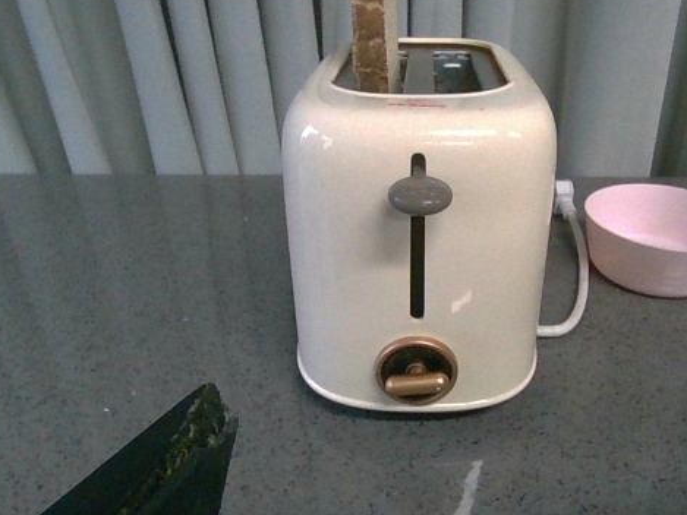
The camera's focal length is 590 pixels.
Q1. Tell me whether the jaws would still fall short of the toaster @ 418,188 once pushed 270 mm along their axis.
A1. No.

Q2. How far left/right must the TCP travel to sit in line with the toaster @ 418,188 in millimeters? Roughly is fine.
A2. Left 6 mm.

